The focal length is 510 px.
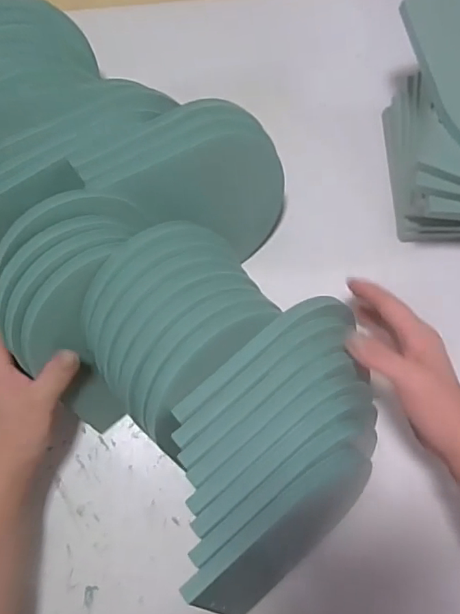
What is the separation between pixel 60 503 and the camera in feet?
1.500

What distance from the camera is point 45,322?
1.190 ft

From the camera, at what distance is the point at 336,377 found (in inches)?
15.27

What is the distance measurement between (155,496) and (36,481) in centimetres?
11.6

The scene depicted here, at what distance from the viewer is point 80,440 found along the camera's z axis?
47.2cm

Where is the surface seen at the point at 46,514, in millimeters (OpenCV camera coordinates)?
(-176, 200, 453)

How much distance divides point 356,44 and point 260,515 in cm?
51.8

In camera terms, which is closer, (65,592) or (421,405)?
(421,405)

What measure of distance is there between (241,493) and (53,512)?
211mm

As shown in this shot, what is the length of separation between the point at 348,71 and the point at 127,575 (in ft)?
1.878

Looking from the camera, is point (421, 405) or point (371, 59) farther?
point (371, 59)

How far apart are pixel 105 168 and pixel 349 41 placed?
1.160 feet

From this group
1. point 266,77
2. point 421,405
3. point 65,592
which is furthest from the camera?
point 266,77

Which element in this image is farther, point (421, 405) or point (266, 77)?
point (266, 77)

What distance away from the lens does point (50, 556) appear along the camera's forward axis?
17.38 inches

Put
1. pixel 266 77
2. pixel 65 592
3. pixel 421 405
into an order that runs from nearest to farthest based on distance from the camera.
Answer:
pixel 421 405
pixel 65 592
pixel 266 77

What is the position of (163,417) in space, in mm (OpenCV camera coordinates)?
(-50, 83, 357)

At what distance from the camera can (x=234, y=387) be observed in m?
0.373

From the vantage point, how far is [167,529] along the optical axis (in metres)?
0.459

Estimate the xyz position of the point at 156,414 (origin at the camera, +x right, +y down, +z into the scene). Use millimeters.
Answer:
(-55, 81, 360)

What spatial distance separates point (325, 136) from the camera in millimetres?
565

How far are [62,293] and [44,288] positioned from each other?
13 millimetres

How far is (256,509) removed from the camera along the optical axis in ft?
1.156
